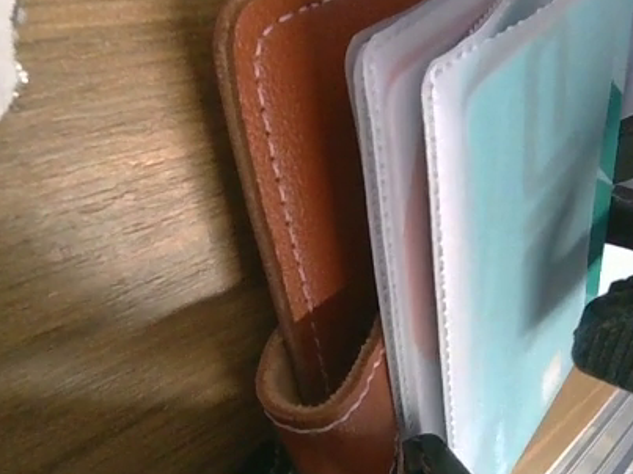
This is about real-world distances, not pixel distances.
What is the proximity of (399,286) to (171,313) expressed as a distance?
0.090ft

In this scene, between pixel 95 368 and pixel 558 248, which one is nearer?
pixel 95 368

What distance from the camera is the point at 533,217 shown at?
9.3cm

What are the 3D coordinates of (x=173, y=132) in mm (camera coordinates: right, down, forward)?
(-15, -11, 68)

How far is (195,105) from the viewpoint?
0.069 meters

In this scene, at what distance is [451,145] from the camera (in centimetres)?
7.0

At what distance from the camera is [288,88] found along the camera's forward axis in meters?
0.067

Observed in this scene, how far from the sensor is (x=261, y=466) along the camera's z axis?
80 mm

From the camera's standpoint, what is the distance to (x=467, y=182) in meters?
0.075

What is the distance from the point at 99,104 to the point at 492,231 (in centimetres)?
5.2

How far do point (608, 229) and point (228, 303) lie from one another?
0.091 m

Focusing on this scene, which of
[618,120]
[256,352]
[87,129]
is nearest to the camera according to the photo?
[87,129]

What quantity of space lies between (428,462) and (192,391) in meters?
0.032

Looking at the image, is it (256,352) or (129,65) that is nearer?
(129,65)

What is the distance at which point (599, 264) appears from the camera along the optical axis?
12.7 cm

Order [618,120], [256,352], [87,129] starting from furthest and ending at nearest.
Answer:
[618,120], [256,352], [87,129]

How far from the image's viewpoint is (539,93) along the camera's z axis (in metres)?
0.084

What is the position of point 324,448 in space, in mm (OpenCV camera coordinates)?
(1, 27, 77)

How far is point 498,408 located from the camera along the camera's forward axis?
0.341 feet

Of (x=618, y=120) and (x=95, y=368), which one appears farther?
(x=618, y=120)

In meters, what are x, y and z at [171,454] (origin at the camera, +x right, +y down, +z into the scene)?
(-0.019, 0.029, 0.081)

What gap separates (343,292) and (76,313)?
0.106 feet
